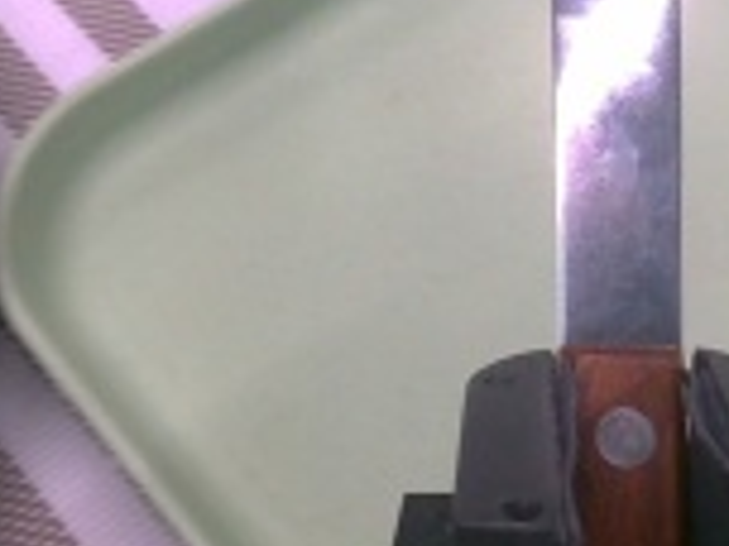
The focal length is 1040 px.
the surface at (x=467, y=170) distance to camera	8 inches.
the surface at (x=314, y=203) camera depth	7 inches.
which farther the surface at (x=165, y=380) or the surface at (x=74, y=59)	The surface at (x=74, y=59).
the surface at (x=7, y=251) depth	7 inches.
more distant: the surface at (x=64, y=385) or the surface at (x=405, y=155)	The surface at (x=405, y=155).
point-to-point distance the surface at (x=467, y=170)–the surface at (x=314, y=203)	1 inch.
